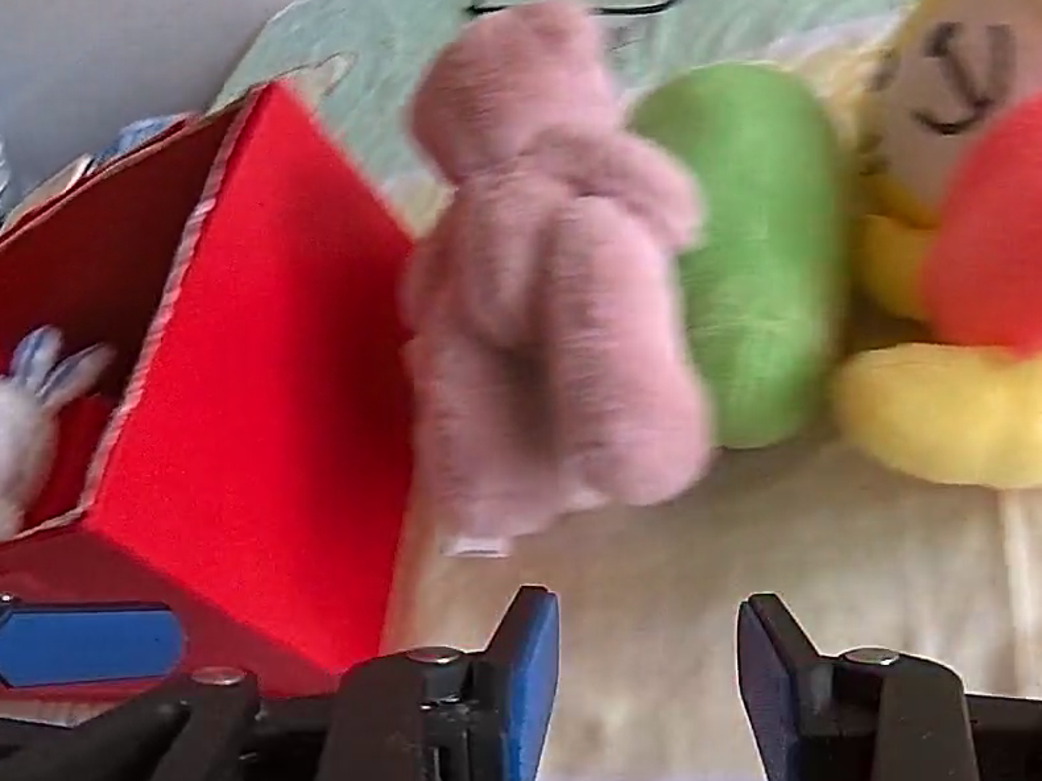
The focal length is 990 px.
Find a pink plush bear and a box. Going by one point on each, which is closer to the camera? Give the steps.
Pink plush bear: at (554, 380), depth ≈ 24.6 cm
Box: at (239, 494), depth ≈ 28.6 cm
Compare the depths: 24.6 < 28.6
Answer: pink plush bear
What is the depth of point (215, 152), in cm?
36.4
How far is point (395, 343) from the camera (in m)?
0.382
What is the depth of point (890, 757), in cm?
7.6
